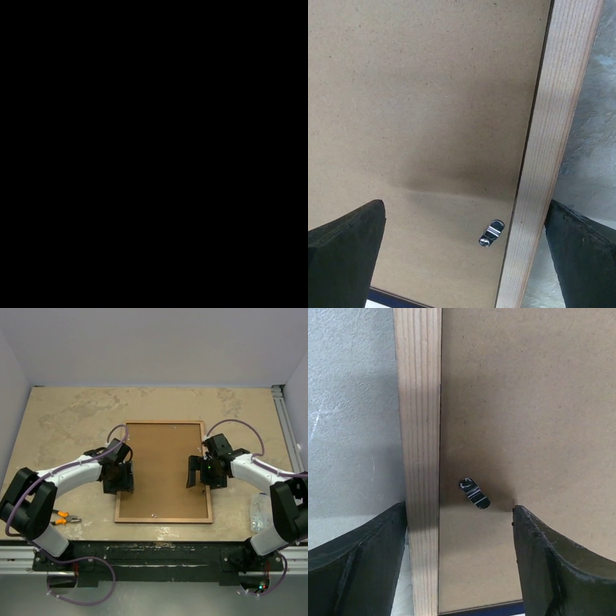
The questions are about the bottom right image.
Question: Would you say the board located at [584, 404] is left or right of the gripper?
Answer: right

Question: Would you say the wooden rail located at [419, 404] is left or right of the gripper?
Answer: left

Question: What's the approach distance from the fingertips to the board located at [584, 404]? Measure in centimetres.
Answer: 3.0

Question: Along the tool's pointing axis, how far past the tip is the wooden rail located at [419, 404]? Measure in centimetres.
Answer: 1.0

